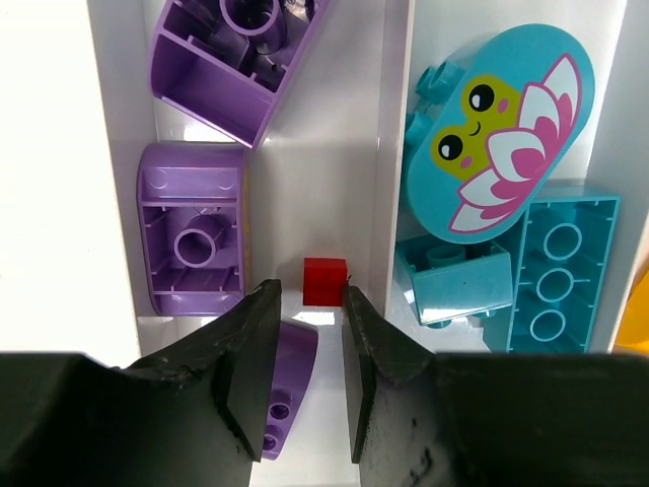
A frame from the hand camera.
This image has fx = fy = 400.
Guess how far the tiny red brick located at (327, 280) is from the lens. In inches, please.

5.9 inches

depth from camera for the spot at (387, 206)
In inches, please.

4.9 inches

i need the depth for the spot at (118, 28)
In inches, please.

4.3 inches

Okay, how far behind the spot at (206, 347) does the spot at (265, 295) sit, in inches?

1.7 inches

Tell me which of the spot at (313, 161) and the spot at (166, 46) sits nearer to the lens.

The spot at (166, 46)

